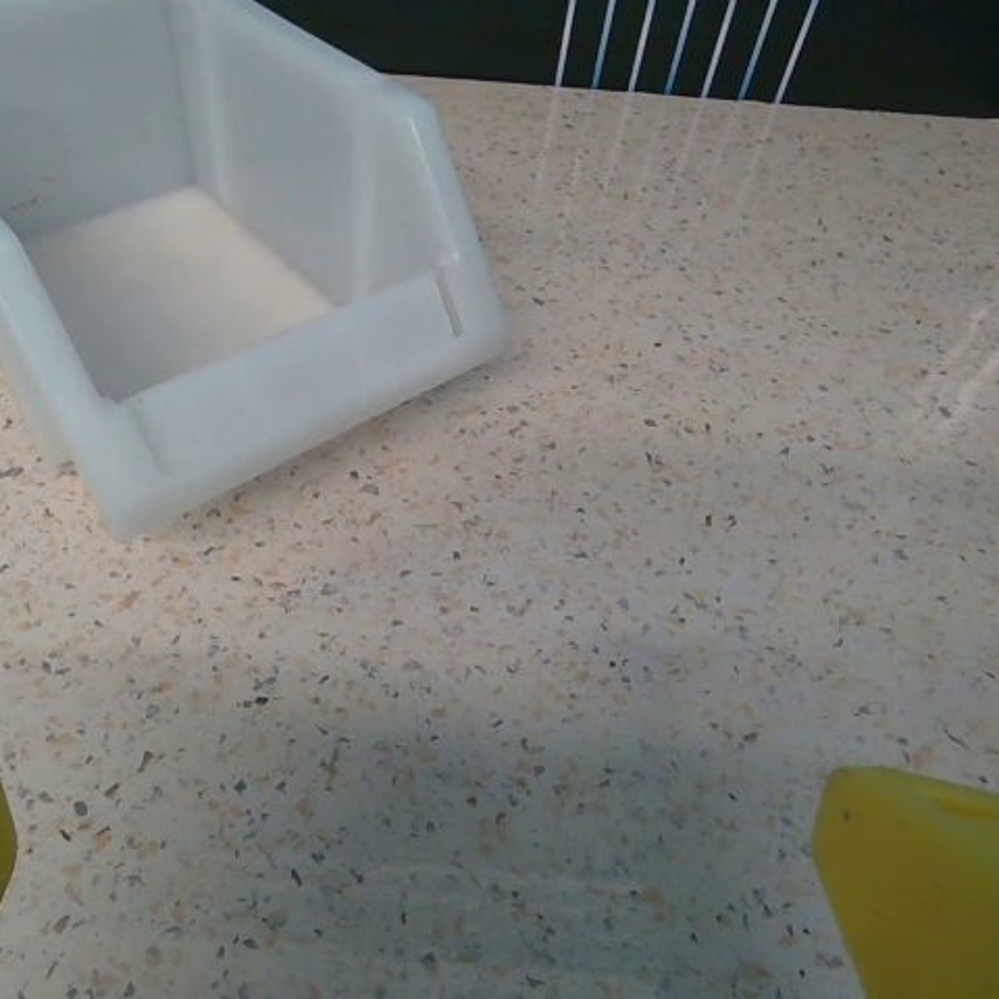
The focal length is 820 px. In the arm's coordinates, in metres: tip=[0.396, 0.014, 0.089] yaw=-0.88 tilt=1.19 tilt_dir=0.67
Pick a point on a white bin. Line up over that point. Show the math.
White bin: at (202, 229)
Spot straight below the gripper: (386, 973)
Offset right in the image ≈ -0.073 m
Offset up in the image ≈ 0.248 m
Image right, in the arm's axes = (cos(yaw), sin(yaw)) = (cos(-0.88), sin(-0.88)) = (0.637, -0.771)
Image up, in the arm's axes = (-sin(yaw), cos(yaw)) = (0.771, 0.637)
Move = offset right × image right + offset up × image up = -0.073 × (0.637, -0.771) + 0.248 × (0.771, 0.637) = (0.145, 0.214) m
Goal = tip + move = (0.396, 0.014) + (0.145, 0.214) = (0.541, 0.228) m
Distance to move = √(0.145² + 0.214²) = 0.258 m
Lined up already (within 0.02 m)? 0.258 ≥ 0.02, so no
